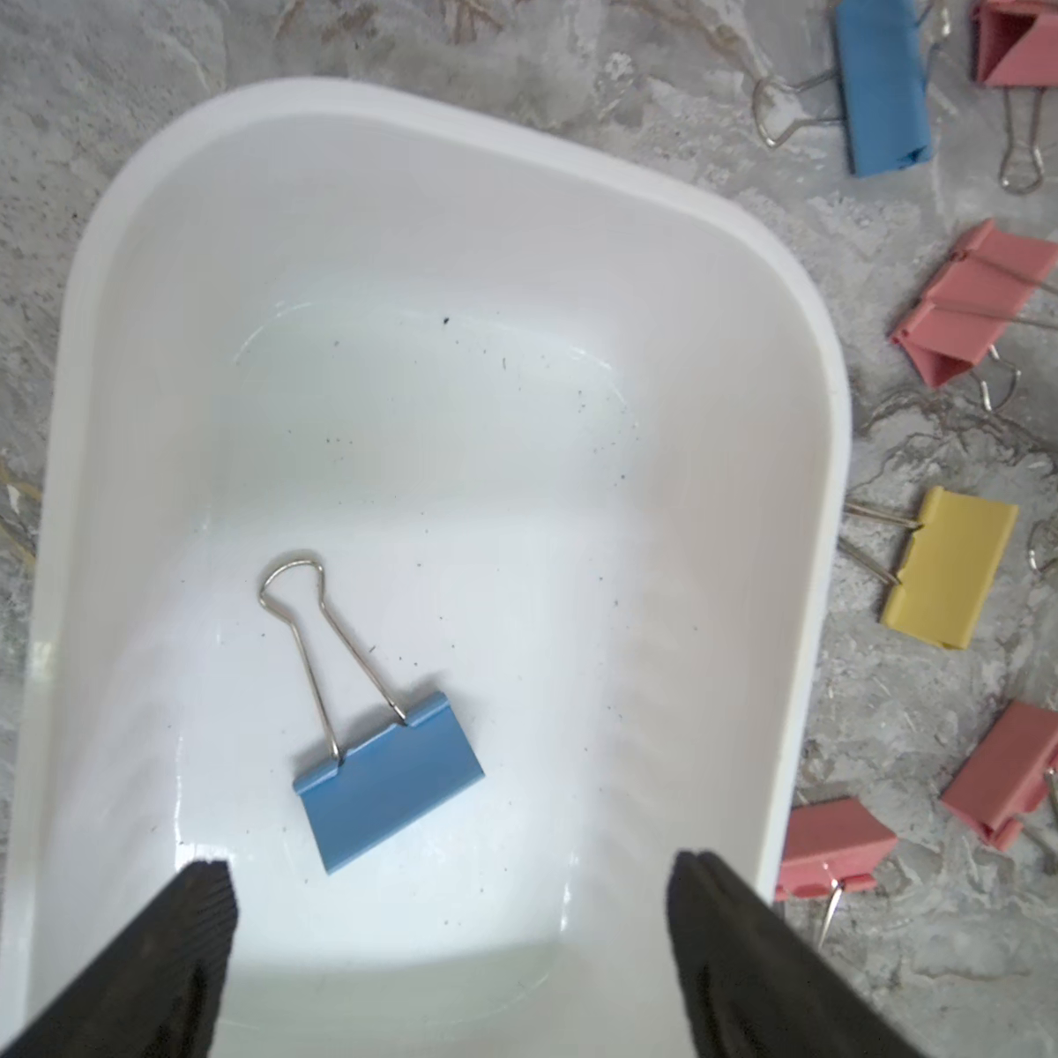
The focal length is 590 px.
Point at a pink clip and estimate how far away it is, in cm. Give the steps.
Pixel: (997, 787)
Opposite edges: (971, 827), (1056, 712)
Apparent size = √((1056 − 971)² + (827 − 712)²) = 143 px
Real size ≈ 5.3 cm
Distance = focal length × real size ÷ apparent size = 590 × 5.3 ÷ 143 = 21.9 cm
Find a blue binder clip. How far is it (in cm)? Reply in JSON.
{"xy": [880, 63], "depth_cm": 18.6}
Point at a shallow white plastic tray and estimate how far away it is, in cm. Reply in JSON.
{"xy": [433, 350], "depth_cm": 17.2}
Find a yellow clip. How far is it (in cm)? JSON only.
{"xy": [962, 534], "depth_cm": 20.9}
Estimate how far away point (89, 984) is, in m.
0.068
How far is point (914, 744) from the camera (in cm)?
23.2
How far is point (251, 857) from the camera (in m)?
0.175
